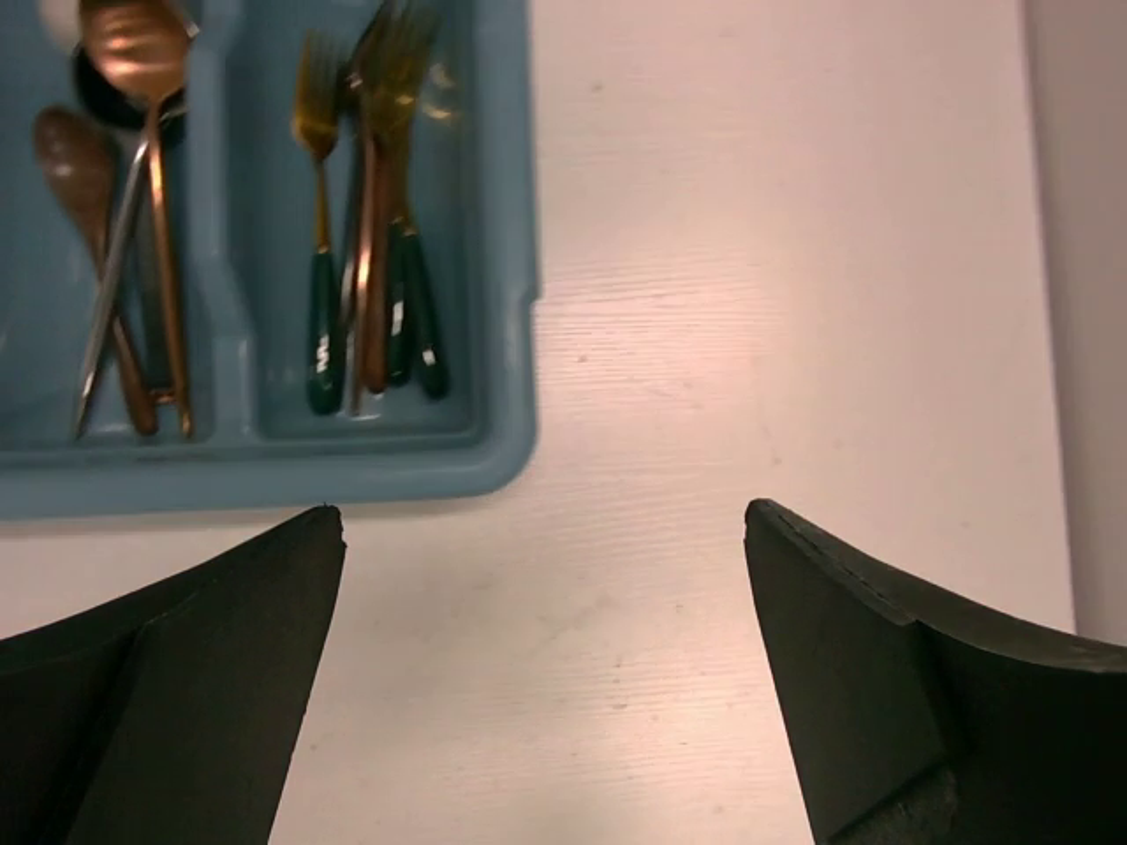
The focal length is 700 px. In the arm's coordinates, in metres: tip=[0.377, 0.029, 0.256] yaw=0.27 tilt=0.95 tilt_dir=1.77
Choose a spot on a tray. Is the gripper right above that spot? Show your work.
Tray: pixel (502, 449)
Spot straight below the gripper: (517, 492)
Gap right in the picture ≈ -0.008 m
Gap up in the picture ≈ 0.020 m
Picture right, in the arm's axes = (cos(yaw), sin(yaw)) = (cos(0.27), sin(0.27)) = (0.964, 0.267)
Picture up, in the arm's axes = (-sin(yaw), cos(yaw)) = (-0.267, 0.964)
Move = gap right × picture right + gap up × picture up = -0.008 × (0.964, 0.267) + 0.020 × (-0.267, 0.964) = (-0.013, 0.017) m
Goal = tip + move = (0.377, 0.029) + (-0.013, 0.017) = (0.364, 0.046) m
Distance to move = √((-0.013)² + 0.017²) = 0.021 m
Lined up (within 0.02 m)? 0.021 ≥ 0.02, so no
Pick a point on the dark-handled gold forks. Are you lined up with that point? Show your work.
Dark-handled gold forks: pixel (324, 335)
Spot straight below the gripper: (517, 492)
Gap right in the picture ≈ -0.098 m
Gap up in the picture ≈ 0.081 m
Picture right, in the arm's axes = (cos(yaw), sin(yaw)) = (cos(0.27), sin(0.27)) = (0.964, 0.267)
Picture up, in the arm's axes = (-sin(yaw), cos(yaw)) = (-0.267, 0.964)
Move = gap right × picture right + gap up × picture up = -0.098 × (0.964, 0.267) + 0.081 × (-0.267, 0.964) = (-0.116, 0.052) m
Goal = tip + move = (0.377, 0.029) + (-0.116, 0.052) = (0.261, 0.081) m
Distance to move = √((-0.116)² + 0.052²) = 0.127 m
Lined up (within 0.02 m)? 0.127 ≥ 0.02, so no
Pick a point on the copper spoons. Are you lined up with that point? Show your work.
Copper spoons: pixel (157, 212)
Spot straight below the gripper: (517, 492)
Gap right in the picture ≈ -0.173 m
Gap up in the picture ≈ 0.136 m
Picture right, in the arm's axes = (cos(yaw), sin(yaw)) = (cos(0.27), sin(0.27)) = (0.964, 0.267)
Picture up, in the arm's axes = (-sin(yaw), cos(yaw)) = (-0.267, 0.964)
Move = gap right × picture right + gap up × picture up = -0.173 × (0.964, 0.267) + 0.136 × (-0.267, 0.964) = (-0.203, 0.085) m
Goal = tip + move = (0.377, 0.029) + (-0.203, 0.085) = (0.174, 0.114) m
Distance to move = √((-0.203)² + 0.085²) = 0.220 m
Lined up (within 0.02 m)? 0.220 ≥ 0.02, so no
